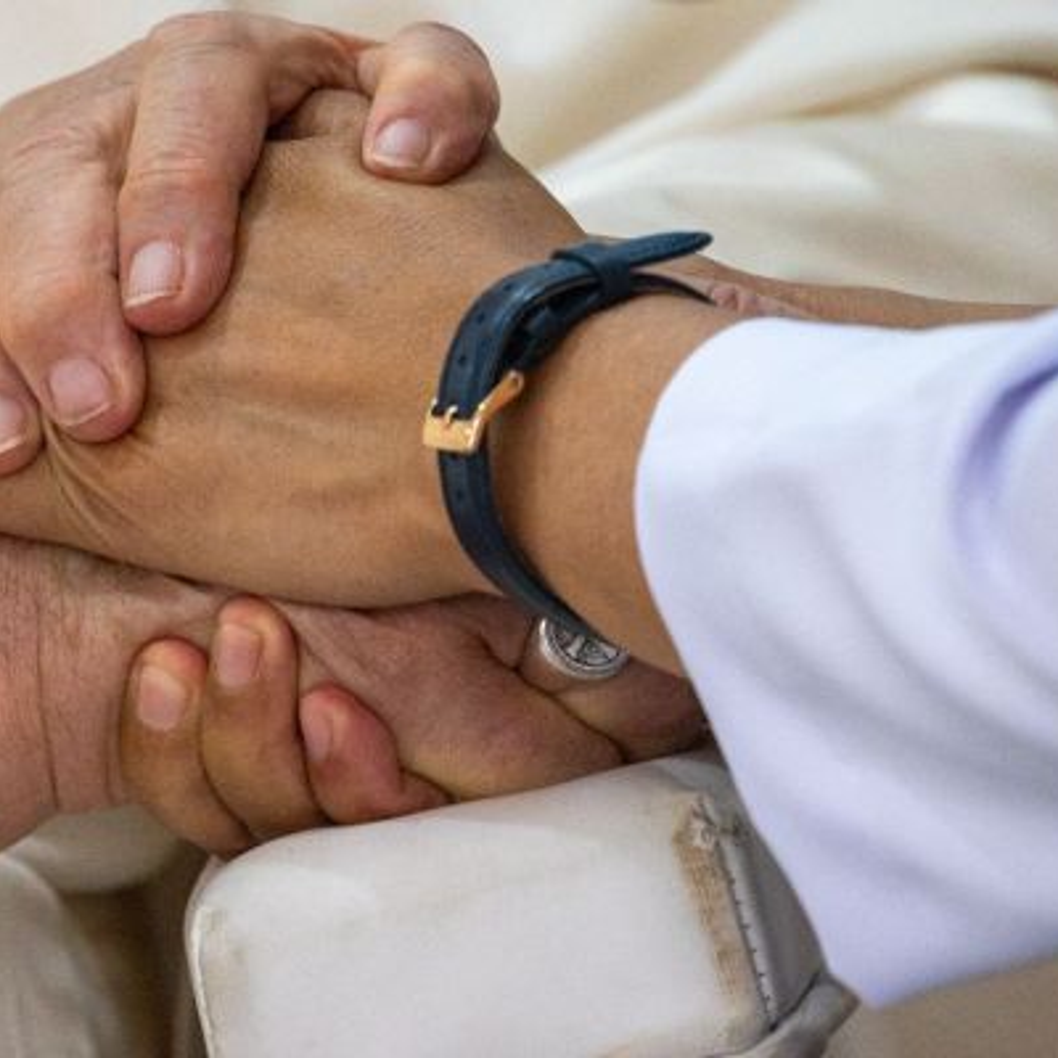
- How far is the wristwatch at (x=509, y=371) to pixel (x=614, y=739)?
- 8.5 cm
- How far is the gold buckle at (x=469, y=427) to pixel (x=995, y=173)?
- 24.7 cm
- How far is pixel (x=347, y=805) to pixel (x=673, y=1)?
- 24.3 cm
- please estimate depth for the wristwatch
- 51.3 cm
- Find the depth of the gold buckle at (x=469, y=427).
- 51.0 cm
